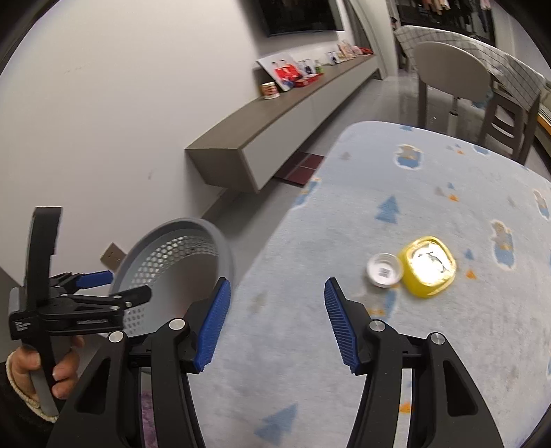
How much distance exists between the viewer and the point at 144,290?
0.592 ft

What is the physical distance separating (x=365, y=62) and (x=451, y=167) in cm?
197.2

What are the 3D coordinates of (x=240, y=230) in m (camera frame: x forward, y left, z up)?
(0.957, 0.158, -0.028)

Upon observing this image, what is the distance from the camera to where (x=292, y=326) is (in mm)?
211

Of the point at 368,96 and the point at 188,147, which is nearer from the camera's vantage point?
the point at 188,147

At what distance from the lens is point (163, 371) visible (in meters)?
0.049

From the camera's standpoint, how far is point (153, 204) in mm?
754

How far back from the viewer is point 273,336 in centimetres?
20.8

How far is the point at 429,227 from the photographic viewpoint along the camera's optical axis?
23.6cm

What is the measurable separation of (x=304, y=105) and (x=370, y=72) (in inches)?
64.65

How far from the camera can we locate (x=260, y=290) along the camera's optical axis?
24.9 centimetres

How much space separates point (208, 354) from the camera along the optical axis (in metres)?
0.072

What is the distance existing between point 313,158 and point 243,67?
0.638m

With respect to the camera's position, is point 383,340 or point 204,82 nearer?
point 383,340

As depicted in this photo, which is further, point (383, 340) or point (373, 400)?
point (383, 340)

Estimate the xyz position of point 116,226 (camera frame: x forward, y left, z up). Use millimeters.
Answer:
(635, 591, 0)

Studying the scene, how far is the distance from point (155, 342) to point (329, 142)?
1352 mm
